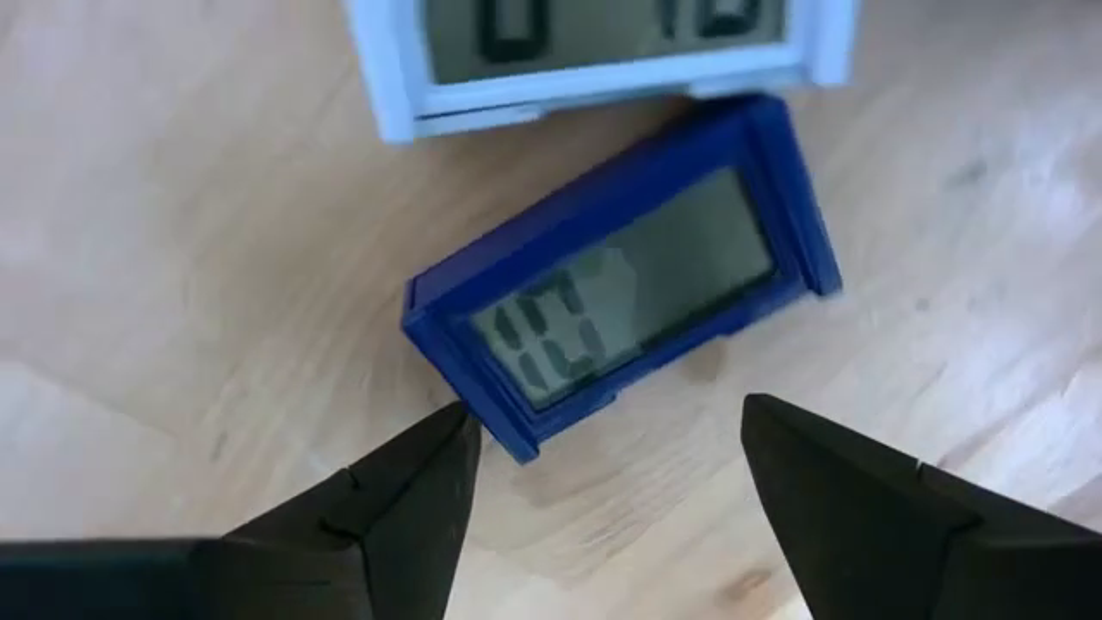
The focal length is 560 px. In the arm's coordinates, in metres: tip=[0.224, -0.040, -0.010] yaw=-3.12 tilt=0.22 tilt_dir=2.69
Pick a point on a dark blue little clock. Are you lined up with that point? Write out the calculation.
Dark blue little clock: at (620, 300)
Spot straight below the gripper: (603, 404)
Gap right in the image ≈ -0.002 m
Gap up in the image ≈ 0.029 m
Image right, in the arm's axes = (cos(yaw), sin(yaw)) = (cos(-3.12), sin(-3.12)) = (-1.000, -0.022)
Image up, in the arm's axes = (-sin(yaw), cos(yaw)) = (0.022, -1.000)
Move = gap right · image right + gap up · image up = -0.002 · (-1.000, -0.022) + 0.029 · (0.022, -1.000) = (0.003, -0.029) m
Target = tip + move = (0.224, -0.040) + (0.003, -0.029) = (0.227, -0.069) m
Length of the move = √(0.003² + (-0.029)²) = 0.029 m
Lined up (within 0.02 m)? 0.029 ≥ 0.02, so no
